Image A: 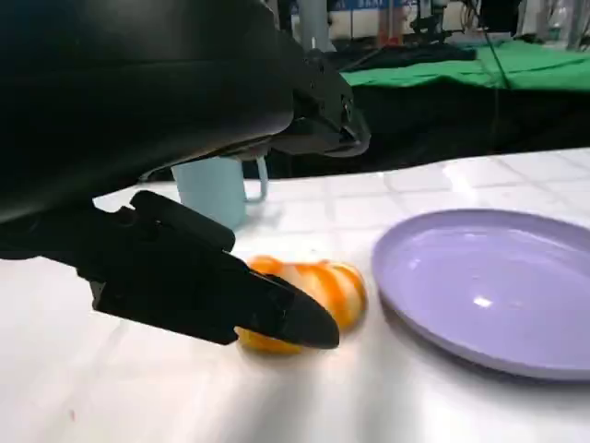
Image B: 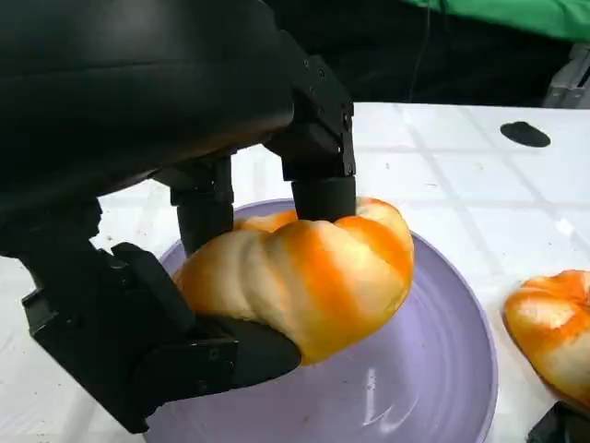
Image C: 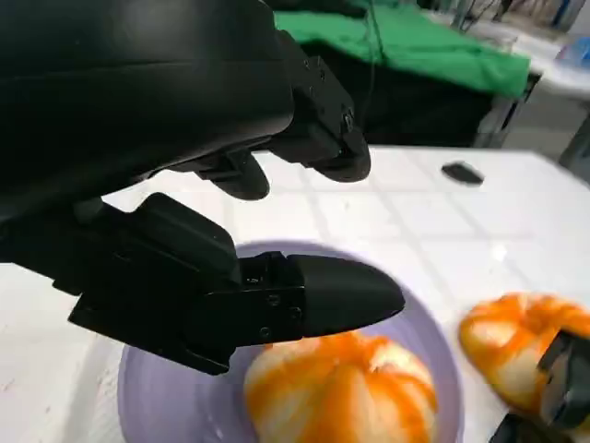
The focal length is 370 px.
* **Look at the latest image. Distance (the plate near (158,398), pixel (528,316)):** 0.246 m
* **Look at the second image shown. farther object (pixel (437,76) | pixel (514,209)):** Pixel (437,76)
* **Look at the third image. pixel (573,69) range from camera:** 0.819 m
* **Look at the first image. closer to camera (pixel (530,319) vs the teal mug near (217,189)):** Pixel (530,319)
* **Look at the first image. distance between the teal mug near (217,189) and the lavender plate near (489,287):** 0.259 m
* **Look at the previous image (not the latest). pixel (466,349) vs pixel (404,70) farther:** Pixel (404,70)
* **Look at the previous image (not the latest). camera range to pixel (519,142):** 0.408 m
